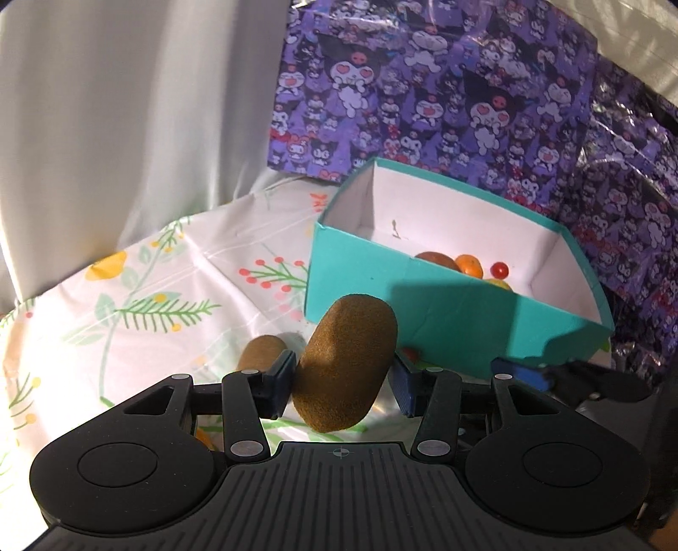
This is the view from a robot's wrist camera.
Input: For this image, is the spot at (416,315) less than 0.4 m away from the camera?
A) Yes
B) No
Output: A
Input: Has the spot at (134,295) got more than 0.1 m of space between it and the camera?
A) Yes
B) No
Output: A
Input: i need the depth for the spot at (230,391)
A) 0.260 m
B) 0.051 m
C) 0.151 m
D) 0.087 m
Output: D
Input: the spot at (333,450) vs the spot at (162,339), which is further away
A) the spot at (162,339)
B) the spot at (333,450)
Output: A
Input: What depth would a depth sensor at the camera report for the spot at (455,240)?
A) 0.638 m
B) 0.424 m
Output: B
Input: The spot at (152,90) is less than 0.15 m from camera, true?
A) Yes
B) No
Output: B
